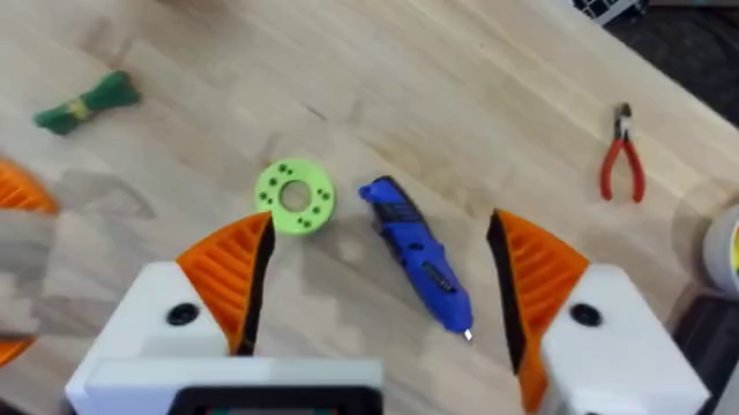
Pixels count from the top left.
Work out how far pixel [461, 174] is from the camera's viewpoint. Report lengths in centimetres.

52.6 cm

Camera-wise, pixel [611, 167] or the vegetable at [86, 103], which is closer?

the vegetable at [86, 103]

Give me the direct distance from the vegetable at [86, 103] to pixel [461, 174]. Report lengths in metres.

0.428 m

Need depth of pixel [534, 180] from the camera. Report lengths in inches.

21.3 in

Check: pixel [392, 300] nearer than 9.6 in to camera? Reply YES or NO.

NO

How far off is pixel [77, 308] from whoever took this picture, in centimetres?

46.0 cm

